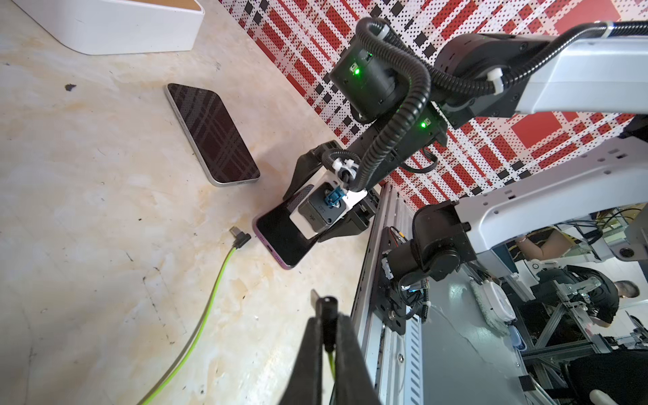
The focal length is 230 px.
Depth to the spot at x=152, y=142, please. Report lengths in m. The spot at x=152, y=142 sits about 0.244 m away.
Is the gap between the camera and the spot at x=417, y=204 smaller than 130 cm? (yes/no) Yes
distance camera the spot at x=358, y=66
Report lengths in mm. It's about 206 mm away.
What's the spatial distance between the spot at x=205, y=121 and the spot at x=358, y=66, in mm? Close to 211 mm.
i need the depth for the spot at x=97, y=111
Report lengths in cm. Maybe 22.2 cm.
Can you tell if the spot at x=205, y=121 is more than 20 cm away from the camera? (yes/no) Yes
